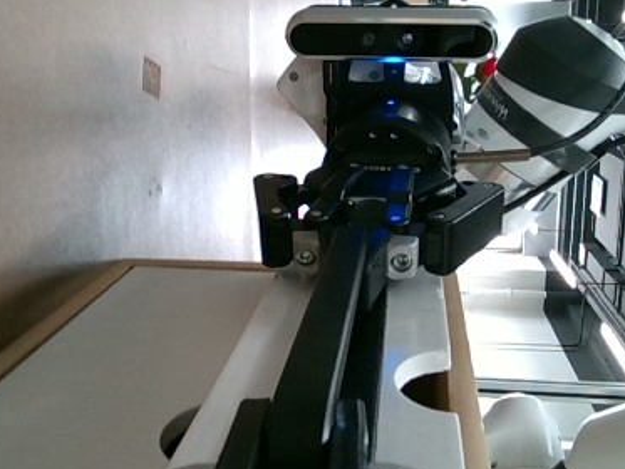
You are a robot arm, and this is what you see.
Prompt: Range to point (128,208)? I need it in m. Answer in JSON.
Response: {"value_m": 0.426}

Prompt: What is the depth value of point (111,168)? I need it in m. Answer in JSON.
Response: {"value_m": 0.399}

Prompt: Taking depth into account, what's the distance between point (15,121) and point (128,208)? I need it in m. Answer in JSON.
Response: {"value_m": 0.131}

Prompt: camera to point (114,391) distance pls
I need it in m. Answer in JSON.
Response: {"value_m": 0.280}

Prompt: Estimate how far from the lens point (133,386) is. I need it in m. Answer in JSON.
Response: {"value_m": 0.282}

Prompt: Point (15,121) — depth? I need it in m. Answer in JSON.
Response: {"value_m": 0.301}

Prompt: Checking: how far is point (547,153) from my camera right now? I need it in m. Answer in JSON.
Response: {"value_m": 0.489}

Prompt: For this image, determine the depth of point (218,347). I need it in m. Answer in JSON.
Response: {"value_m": 0.312}

